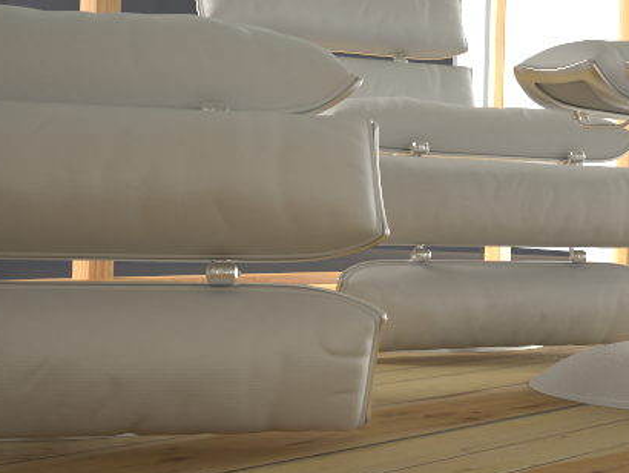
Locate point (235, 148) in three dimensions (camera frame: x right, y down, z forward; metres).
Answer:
(-0.07, -0.08, 1.18)

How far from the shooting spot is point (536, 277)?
6.77ft

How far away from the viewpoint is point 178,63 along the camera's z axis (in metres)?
1.29

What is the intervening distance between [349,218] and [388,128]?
2.74 feet

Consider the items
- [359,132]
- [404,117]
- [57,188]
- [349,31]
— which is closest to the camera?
[57,188]

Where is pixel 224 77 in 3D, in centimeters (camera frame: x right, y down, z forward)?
(-8, -15, 130)

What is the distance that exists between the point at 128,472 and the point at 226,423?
11 centimetres

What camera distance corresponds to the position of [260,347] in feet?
3.88

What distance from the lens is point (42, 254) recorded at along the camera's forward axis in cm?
119

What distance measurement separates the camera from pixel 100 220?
1.16 metres

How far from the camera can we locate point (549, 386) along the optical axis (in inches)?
64.9

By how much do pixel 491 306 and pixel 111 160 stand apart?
0.97 meters

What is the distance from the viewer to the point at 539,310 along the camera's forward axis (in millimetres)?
2043

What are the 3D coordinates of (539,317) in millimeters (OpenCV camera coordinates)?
(341, 123, 2046)

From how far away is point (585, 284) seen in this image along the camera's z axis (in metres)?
2.09

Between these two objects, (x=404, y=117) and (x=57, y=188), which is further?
(x=404, y=117)

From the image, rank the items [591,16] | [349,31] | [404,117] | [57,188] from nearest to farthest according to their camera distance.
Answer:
[57,188] → [404,117] → [349,31] → [591,16]

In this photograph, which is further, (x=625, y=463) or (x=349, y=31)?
(x=349, y=31)

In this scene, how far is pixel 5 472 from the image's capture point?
1122mm

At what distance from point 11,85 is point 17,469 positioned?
0.34 meters

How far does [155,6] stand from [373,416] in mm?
2550

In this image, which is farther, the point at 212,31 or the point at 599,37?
the point at 599,37

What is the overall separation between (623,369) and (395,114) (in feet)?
2.03
